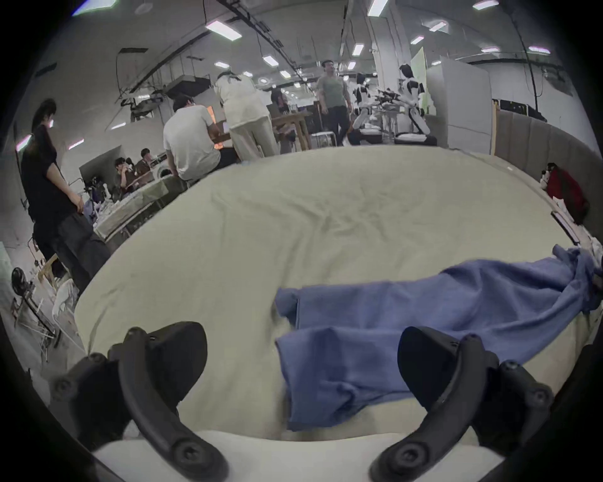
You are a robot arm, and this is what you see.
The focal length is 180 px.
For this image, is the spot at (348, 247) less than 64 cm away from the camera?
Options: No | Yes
Yes
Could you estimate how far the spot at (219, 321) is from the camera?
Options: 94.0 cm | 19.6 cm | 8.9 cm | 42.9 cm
19.6 cm
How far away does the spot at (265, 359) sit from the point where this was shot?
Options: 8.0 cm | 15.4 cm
15.4 cm
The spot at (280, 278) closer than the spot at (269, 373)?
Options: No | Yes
No
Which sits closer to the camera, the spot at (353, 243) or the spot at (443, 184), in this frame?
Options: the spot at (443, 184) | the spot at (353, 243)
the spot at (353, 243)
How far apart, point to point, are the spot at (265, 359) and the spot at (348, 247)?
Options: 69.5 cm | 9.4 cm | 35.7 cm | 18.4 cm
18.4 cm
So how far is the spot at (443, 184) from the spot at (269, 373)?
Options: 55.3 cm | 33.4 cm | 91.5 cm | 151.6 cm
55.3 cm
